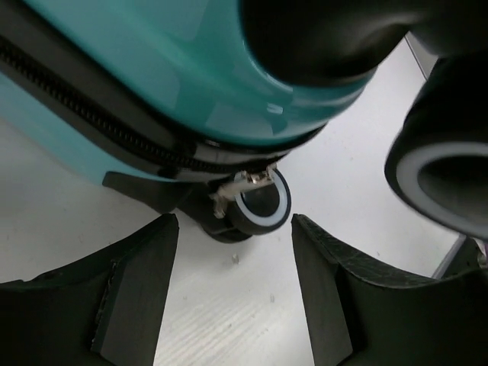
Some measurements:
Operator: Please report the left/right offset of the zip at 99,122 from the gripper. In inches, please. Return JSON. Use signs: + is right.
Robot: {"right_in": -1.5}
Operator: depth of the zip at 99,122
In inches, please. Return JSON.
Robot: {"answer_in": 3.5}
